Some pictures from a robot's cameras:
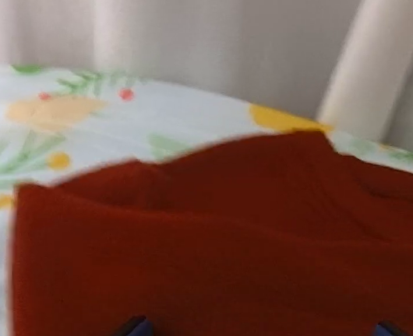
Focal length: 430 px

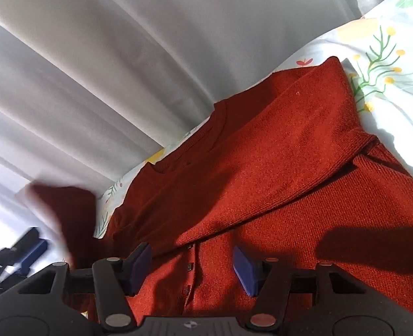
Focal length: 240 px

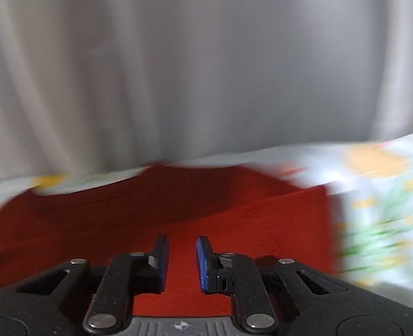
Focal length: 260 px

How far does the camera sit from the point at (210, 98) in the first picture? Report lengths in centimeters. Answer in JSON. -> {"value_cm": 33.5}
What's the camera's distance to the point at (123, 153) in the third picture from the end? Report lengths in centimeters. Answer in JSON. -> {"value_cm": 26.9}
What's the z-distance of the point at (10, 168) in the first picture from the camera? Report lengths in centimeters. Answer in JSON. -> {"value_cm": 25.1}
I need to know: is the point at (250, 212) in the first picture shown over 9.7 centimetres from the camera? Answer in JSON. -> {"value": true}
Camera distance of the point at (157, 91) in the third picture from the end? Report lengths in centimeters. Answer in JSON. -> {"value_cm": 33.5}
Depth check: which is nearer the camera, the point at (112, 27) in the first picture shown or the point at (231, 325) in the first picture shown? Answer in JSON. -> {"value": "point at (231, 325) in the first picture shown"}
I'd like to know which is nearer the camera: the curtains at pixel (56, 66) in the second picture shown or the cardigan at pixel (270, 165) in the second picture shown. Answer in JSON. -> {"value": "cardigan"}
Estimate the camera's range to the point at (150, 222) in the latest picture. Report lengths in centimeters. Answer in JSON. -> {"value_cm": 26.0}
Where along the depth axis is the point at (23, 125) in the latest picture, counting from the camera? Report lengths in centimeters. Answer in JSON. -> {"value_cm": 34.5}
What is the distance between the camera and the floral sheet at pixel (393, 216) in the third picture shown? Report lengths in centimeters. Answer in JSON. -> {"value_cm": 20.4}
